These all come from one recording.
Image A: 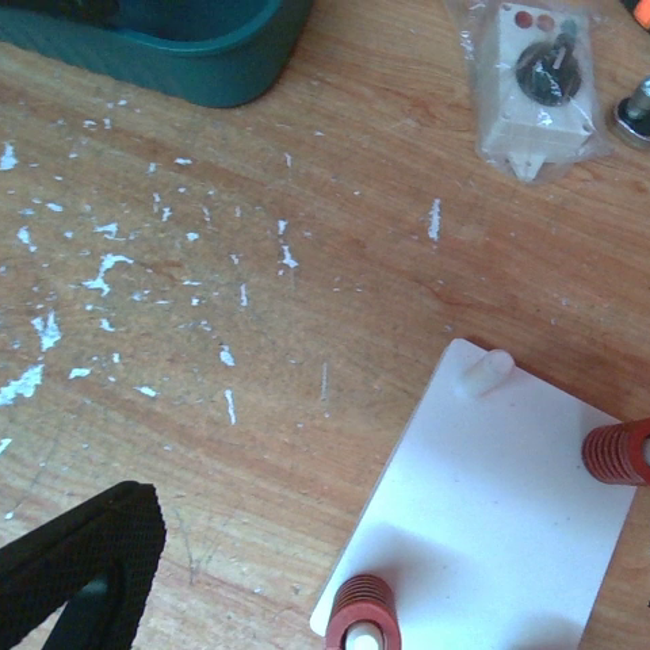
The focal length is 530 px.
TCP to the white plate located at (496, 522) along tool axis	0.119 m
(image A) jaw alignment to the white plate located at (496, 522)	right: 0.043 m / down: 0.134 m
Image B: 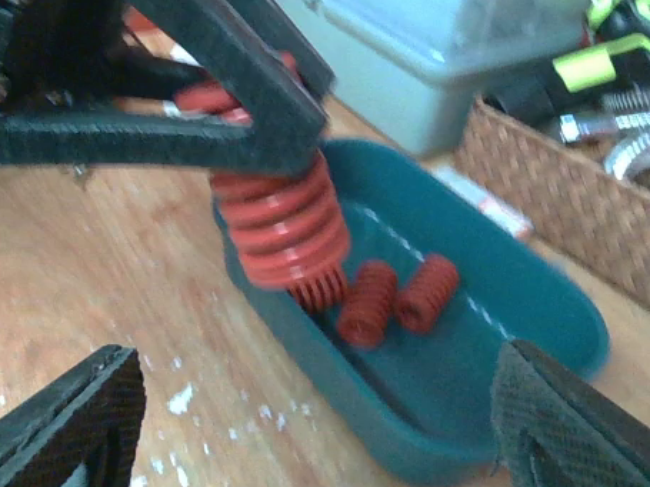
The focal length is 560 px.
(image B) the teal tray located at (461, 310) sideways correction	right: 0.100 m
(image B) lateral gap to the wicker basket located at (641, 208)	right: 0.228 m
